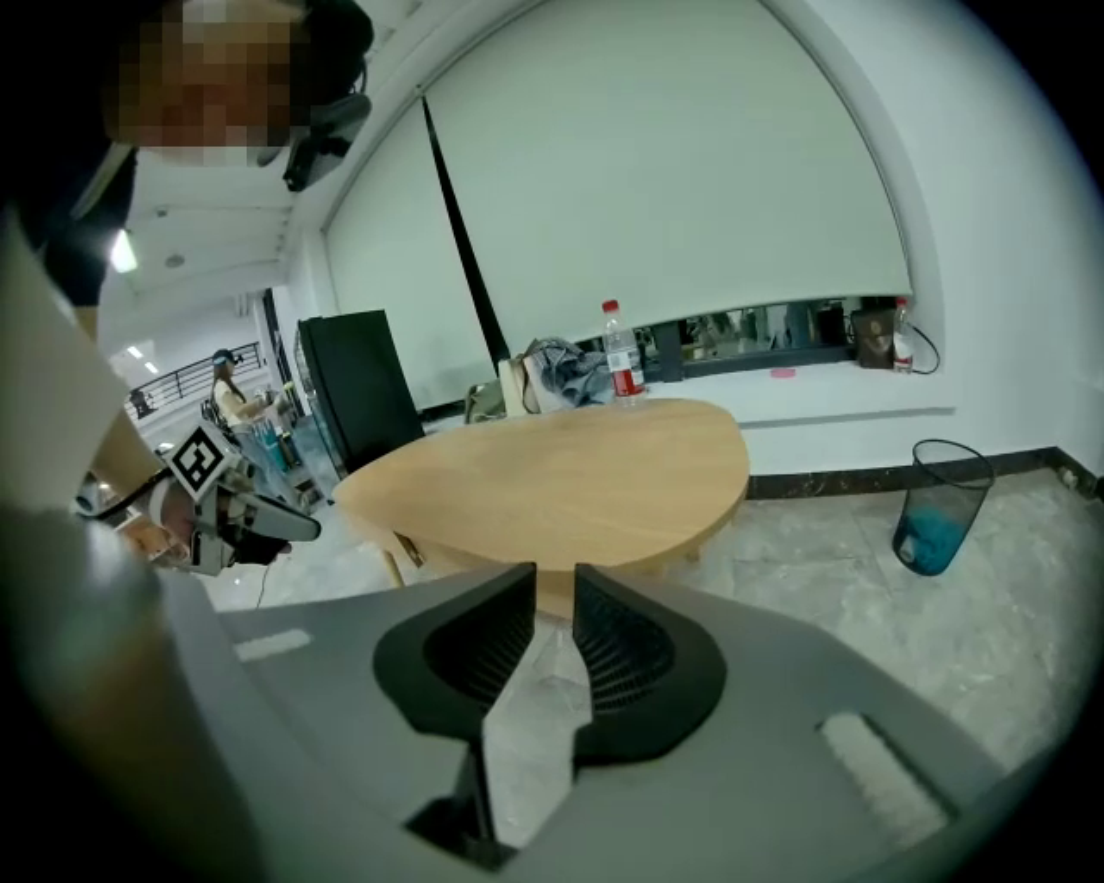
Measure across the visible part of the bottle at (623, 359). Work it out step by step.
True size ≈ 20.1 cm
Endpoints: (612, 300), (632, 401)
Apparent size = √((632 − 612)² + (401 − 300)²) = 103 px
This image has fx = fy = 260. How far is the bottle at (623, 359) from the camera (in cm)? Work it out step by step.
Distance = focal length × true size / apparent size = 260 × 20.1 / 103 = 50.7 cm
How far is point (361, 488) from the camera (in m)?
0.539
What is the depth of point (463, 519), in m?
0.296
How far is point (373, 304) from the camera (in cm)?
160.8
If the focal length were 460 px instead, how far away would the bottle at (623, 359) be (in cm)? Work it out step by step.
Distance = focal length × true size / apparent size = 460 × 20.1 / 103 = 89.8 cm
